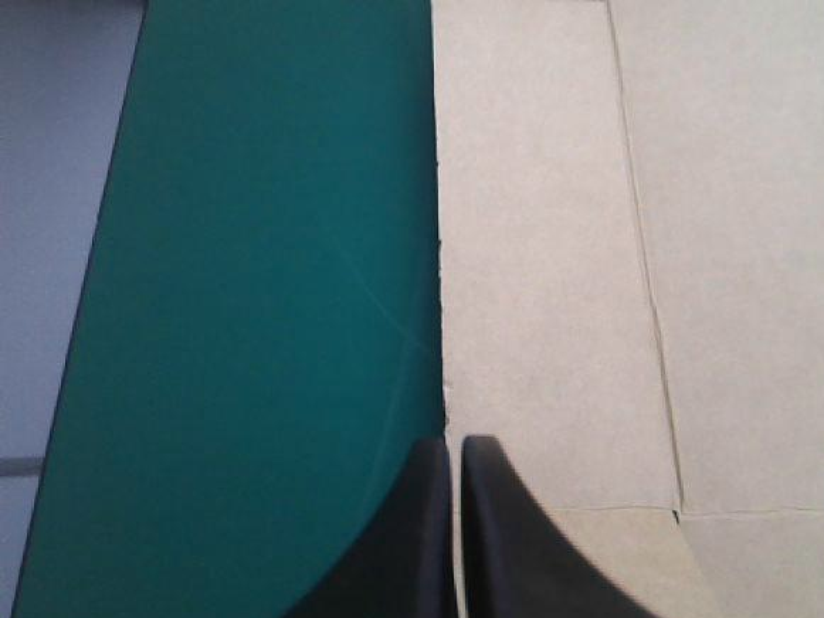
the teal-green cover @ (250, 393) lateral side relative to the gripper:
Left.
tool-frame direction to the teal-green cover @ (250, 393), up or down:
Down.
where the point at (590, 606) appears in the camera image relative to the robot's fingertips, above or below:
Below.
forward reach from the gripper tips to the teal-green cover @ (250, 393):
21.5 cm.
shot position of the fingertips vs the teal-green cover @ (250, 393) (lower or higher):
Lower.
